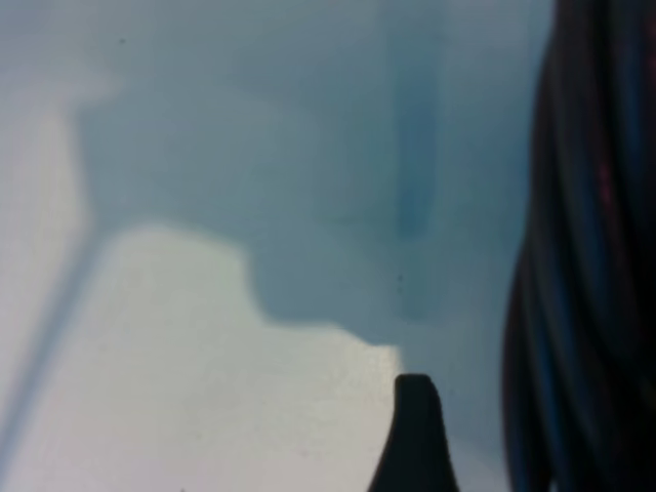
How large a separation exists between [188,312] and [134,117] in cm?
5.4

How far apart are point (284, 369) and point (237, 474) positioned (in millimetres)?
39

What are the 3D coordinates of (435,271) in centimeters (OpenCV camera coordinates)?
(2.7, 1.0, 14.3)

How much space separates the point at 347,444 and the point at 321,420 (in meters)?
0.01

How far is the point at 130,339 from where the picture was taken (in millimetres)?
153

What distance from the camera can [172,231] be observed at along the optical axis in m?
0.14

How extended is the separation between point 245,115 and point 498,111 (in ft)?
0.21

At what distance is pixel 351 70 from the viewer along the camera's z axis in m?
0.13

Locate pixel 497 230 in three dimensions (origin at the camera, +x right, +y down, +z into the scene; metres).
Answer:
(0.043, -0.001, 0.139)

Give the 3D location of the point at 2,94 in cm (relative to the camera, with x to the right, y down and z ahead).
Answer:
(-8.4, -3.5, 13.5)

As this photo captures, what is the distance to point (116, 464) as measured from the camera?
0.17 m

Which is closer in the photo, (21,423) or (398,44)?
(398,44)

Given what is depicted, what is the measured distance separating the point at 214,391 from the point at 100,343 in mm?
35

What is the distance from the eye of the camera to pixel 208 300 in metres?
0.15

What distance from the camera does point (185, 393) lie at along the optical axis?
6.17 inches

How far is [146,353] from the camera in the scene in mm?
154

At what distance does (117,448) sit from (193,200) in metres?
0.08

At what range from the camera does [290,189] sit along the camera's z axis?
138 millimetres

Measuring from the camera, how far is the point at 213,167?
138mm
